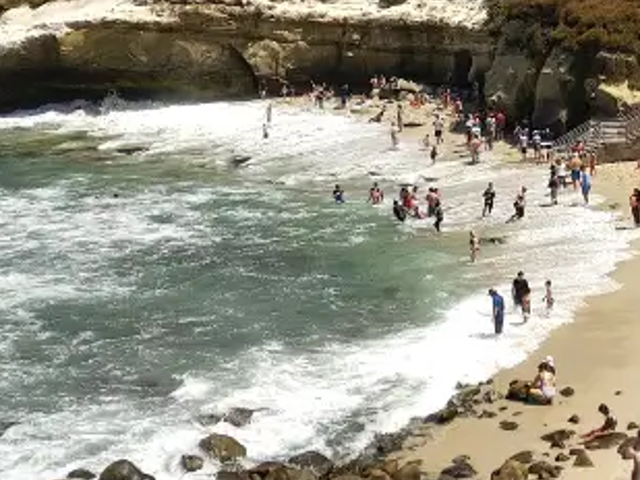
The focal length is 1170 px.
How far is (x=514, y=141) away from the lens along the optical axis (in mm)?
47706

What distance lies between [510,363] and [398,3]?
37.5 metres

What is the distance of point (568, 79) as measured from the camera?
4605 centimetres

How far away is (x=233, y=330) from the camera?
2751 cm

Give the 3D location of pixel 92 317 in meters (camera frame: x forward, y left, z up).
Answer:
(28.76, 5.30, -1.78)

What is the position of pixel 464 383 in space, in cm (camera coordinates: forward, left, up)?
(2343, -289, -286)

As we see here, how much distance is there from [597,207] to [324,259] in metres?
9.31

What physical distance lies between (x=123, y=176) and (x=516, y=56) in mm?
17419

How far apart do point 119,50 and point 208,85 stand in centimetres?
484

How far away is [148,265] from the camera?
33.0 metres

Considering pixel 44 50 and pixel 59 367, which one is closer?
pixel 59 367

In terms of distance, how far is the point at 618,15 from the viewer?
1788 inches

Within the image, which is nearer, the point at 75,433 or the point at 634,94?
the point at 75,433

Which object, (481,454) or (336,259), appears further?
(336,259)

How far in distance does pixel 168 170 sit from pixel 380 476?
96.0ft

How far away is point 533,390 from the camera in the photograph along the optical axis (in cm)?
2233

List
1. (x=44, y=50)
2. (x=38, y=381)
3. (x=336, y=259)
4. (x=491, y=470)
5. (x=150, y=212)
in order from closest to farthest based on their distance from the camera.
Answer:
(x=491, y=470)
(x=38, y=381)
(x=336, y=259)
(x=150, y=212)
(x=44, y=50)

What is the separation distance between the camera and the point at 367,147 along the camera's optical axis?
48488mm

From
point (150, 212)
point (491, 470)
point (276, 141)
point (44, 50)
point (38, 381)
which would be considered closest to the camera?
point (491, 470)

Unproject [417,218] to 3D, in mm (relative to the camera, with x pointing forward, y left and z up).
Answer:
(37053, -3074, 682)

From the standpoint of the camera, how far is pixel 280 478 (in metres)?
20.0

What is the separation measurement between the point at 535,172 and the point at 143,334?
19.1 metres

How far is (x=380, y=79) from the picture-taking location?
195 feet
